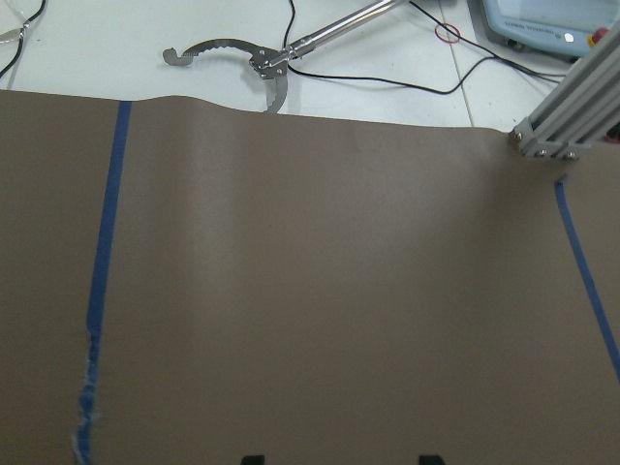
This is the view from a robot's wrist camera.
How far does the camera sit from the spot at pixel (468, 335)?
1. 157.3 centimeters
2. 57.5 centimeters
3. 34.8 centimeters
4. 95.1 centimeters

3

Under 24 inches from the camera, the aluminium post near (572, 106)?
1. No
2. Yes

2

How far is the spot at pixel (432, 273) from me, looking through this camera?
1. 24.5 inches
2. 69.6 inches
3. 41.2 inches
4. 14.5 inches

4

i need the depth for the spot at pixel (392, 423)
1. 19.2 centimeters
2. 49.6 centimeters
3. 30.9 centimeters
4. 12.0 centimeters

3

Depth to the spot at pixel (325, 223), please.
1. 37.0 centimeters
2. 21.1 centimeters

1

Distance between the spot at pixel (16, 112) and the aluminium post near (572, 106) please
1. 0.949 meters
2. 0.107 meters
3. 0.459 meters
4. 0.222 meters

3

